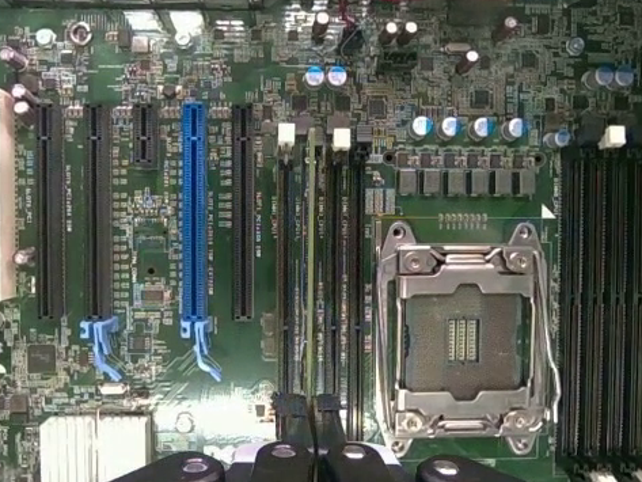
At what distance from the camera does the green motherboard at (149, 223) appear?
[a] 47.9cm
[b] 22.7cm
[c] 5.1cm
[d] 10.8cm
b
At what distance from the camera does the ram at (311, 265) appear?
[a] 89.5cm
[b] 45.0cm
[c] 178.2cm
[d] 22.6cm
d
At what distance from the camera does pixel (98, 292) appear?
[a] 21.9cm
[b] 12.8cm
a
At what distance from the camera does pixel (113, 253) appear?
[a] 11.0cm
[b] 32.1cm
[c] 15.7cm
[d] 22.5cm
d
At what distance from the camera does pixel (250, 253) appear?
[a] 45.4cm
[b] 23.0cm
b
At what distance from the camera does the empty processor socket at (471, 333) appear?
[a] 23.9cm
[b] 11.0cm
a
